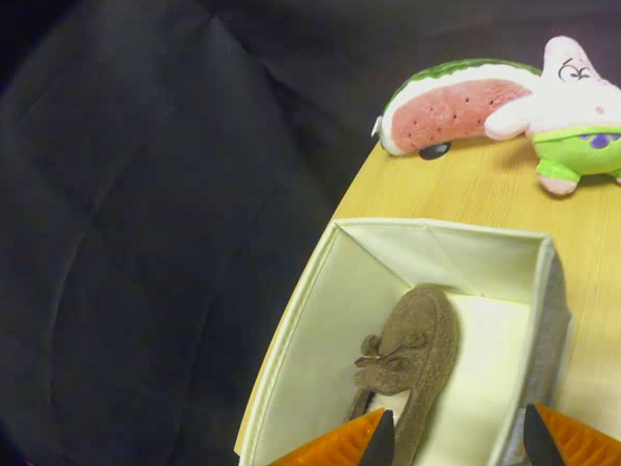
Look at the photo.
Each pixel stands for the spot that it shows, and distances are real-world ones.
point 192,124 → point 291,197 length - 0.388 m
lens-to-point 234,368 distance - 0.882 m
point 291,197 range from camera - 1.006 m
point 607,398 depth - 0.185 m
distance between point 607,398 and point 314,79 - 0.901 m
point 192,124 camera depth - 0.795 m
